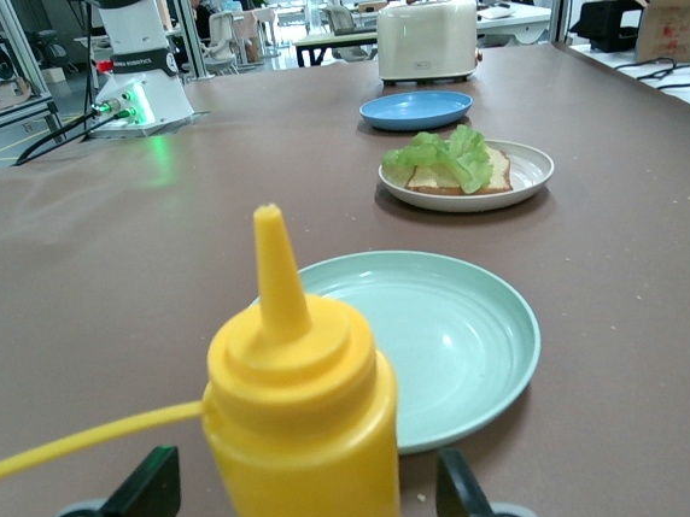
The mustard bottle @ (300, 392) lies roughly 8.4 cm from the fingertips.
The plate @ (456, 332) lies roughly 18.6 cm from the fingertips.
